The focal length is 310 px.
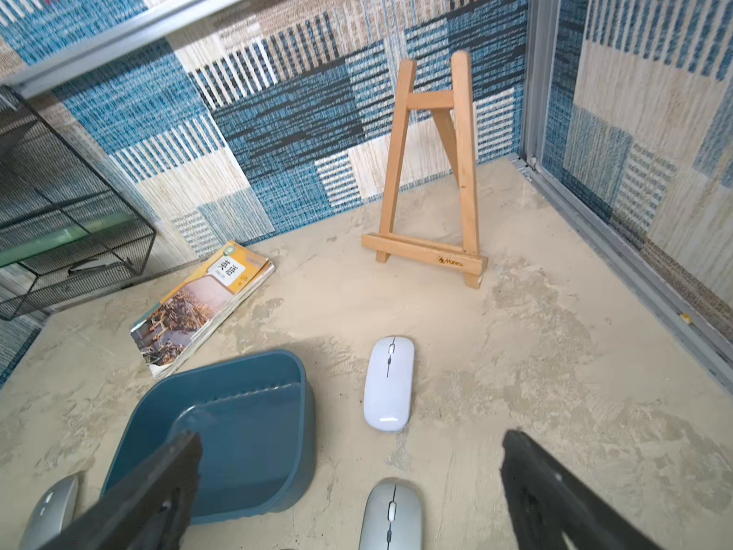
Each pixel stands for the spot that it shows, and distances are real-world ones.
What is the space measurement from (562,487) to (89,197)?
30.78 inches

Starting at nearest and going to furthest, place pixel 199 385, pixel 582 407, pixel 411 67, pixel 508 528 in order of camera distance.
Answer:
pixel 508 528
pixel 582 407
pixel 411 67
pixel 199 385

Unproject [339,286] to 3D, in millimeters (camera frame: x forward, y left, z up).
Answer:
(539, 47, -18)

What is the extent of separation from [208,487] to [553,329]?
46.1 centimetres

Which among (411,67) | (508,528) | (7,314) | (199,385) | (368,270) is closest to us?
(508,528)

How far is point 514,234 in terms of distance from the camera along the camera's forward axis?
0.51m

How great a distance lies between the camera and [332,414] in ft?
1.31

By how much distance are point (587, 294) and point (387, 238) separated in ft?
0.89

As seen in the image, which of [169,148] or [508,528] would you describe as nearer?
[508,528]

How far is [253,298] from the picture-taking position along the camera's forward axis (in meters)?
0.58

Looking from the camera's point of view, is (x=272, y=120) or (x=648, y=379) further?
(x=272, y=120)

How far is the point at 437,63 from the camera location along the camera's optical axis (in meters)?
0.55

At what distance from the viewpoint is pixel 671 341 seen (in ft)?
1.17

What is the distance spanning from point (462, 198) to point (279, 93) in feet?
1.22

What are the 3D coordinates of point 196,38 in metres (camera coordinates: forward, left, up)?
(0.478, 0.269, 0.347)

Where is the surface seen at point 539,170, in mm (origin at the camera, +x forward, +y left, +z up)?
(659, -352, 199)

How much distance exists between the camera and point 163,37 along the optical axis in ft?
1.54

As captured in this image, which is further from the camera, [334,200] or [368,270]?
[334,200]

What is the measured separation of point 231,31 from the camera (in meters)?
0.48

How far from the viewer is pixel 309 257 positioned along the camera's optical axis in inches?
24.08

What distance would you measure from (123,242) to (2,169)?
0.705 ft

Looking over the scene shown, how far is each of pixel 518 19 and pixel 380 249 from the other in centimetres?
42.0

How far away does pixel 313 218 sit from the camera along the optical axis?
71.3cm
